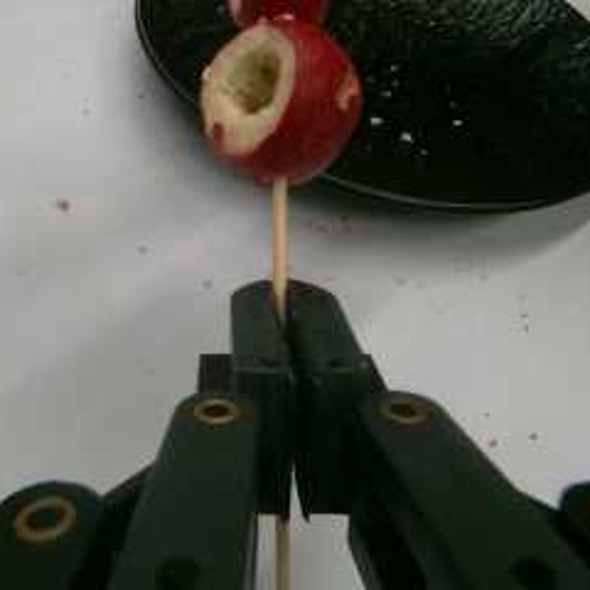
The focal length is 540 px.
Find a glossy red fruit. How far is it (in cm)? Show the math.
Location: (279, 79)
Opposite edges: (223, 159), (336, 46)
Size in the image = √((336 − 223)² + (159 − 46)²) = 160 px
Real size ≈ 2.6 cm
Distance from the camera = focal length × real size ÷ size in the image = 540 × 2.6 ÷ 160 = 8.8 cm
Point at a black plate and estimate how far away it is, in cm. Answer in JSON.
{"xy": [497, 82], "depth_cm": 23.0}
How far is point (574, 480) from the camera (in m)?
0.143
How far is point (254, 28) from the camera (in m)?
0.089
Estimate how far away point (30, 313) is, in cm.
15.3
